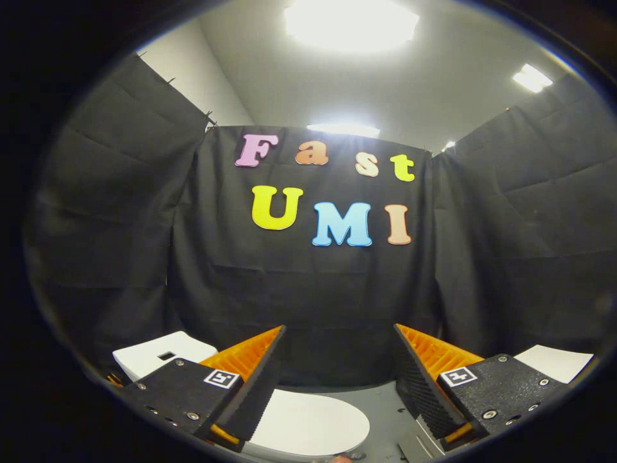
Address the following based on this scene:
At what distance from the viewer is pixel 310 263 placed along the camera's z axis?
1.208 metres

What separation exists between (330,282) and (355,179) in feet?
2.626

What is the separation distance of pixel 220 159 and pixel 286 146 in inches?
19.58

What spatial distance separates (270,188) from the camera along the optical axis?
1336 millimetres

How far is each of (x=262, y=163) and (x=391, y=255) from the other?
1.113 meters

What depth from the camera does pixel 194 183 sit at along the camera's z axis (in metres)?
1.260

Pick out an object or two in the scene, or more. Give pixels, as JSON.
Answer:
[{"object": "white toilet tank", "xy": [159, 354]}, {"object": "white oval plastic toilet lid", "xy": [313, 424]}, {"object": "grey floor", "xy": [384, 402]}, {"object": "flat white panel", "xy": [553, 361]}]

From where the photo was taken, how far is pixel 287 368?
1023 mm

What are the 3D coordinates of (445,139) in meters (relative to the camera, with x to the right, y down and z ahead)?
(2.045, -1.723, 2.496)

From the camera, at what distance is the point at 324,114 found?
8.764 feet

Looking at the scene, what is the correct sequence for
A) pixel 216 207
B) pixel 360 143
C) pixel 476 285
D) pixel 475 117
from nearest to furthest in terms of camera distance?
pixel 476 285 < pixel 216 207 < pixel 360 143 < pixel 475 117

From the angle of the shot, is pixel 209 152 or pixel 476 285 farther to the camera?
pixel 209 152

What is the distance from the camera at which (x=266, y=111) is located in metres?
2.709

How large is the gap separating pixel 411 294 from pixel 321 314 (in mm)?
574

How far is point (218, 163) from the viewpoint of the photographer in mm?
1334

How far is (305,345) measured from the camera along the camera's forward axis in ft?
3.500

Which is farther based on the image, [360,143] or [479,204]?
[360,143]

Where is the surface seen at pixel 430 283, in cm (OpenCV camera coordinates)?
(73.1, 36.5, 108.4)
